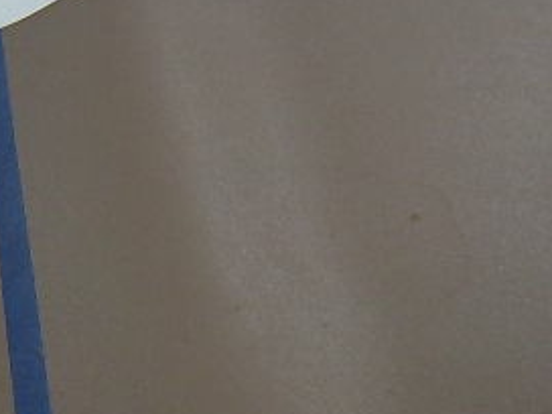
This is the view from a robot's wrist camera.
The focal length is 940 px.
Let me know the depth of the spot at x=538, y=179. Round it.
Approx. 12 inches

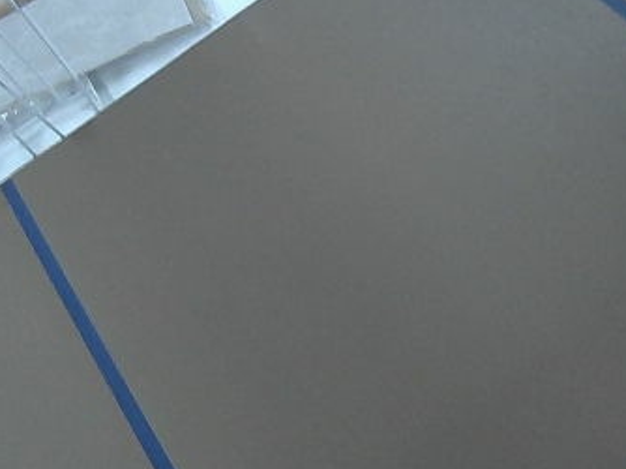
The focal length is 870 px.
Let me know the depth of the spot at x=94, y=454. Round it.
Approx. 19 inches

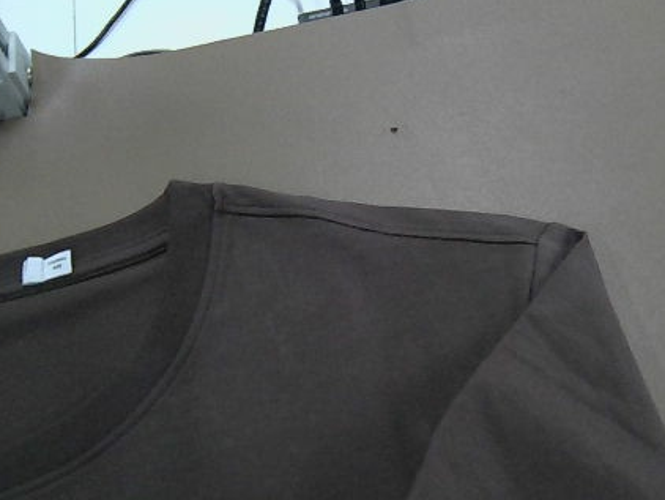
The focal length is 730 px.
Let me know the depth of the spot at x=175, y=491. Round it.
Approx. 10 inches

